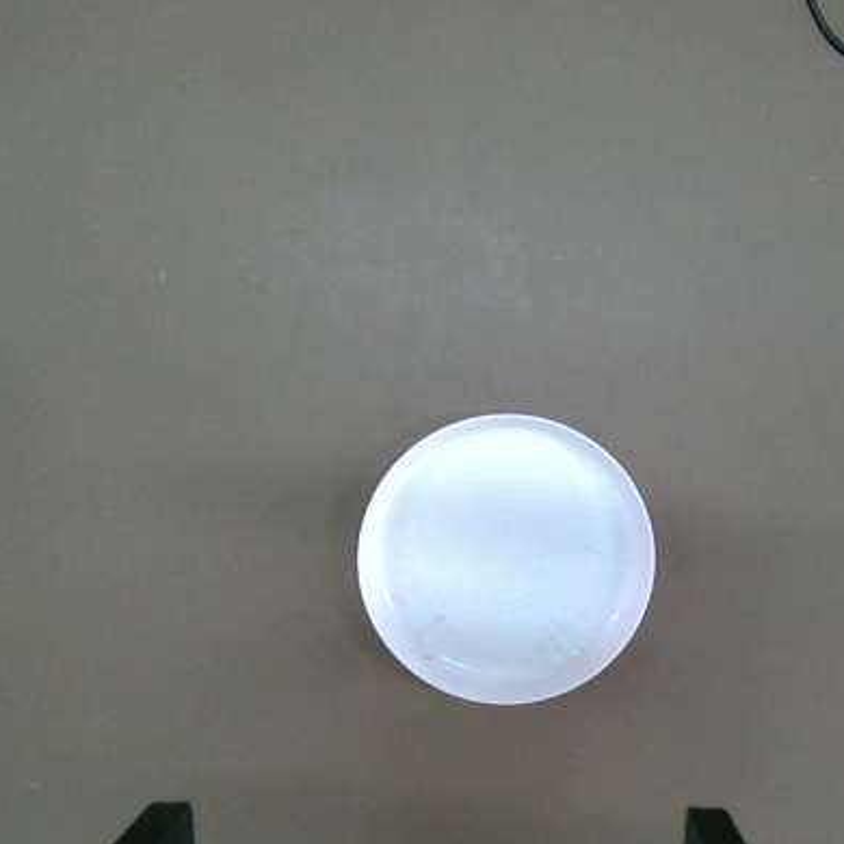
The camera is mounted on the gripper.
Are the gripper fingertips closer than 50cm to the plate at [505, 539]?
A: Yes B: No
A: Yes
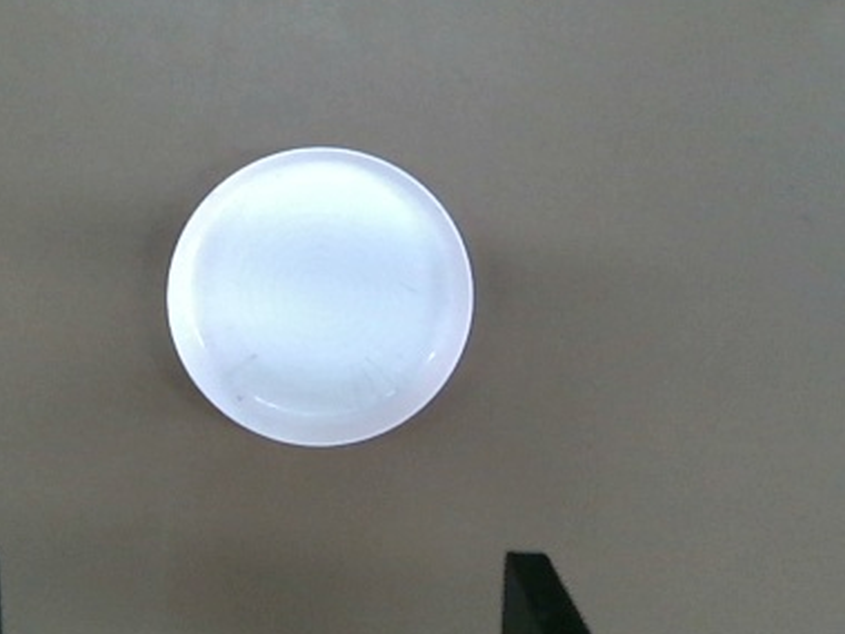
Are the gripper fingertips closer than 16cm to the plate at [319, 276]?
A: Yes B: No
B: No
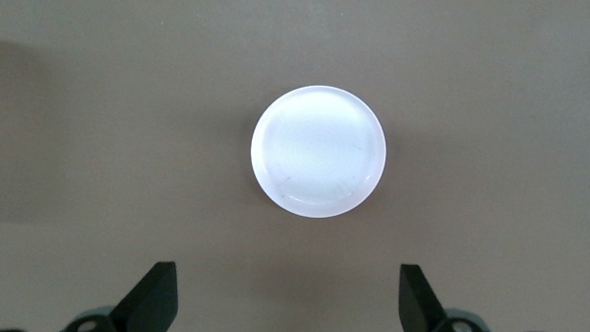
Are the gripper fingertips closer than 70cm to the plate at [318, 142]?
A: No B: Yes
B: Yes
